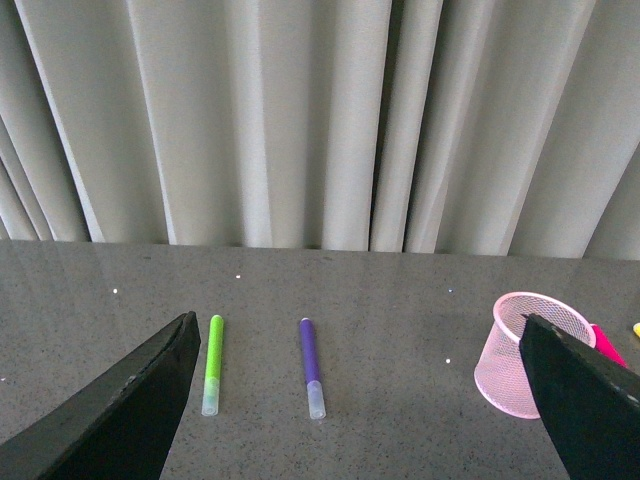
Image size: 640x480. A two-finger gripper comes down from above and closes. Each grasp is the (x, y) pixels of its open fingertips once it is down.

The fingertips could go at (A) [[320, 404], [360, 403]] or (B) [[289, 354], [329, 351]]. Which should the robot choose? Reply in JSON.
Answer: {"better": "B", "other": "finger_hits_object"}

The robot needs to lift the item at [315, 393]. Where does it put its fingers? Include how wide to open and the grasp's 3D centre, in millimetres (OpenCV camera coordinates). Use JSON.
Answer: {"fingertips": [[291, 365], [331, 365]], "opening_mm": 45, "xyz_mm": [-9, 135, 451]}

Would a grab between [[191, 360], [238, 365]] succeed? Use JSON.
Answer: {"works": true}

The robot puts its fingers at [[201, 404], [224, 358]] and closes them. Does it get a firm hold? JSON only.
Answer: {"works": false, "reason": "slips"}

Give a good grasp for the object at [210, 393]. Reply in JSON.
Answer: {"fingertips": [[197, 362], [232, 360]]}

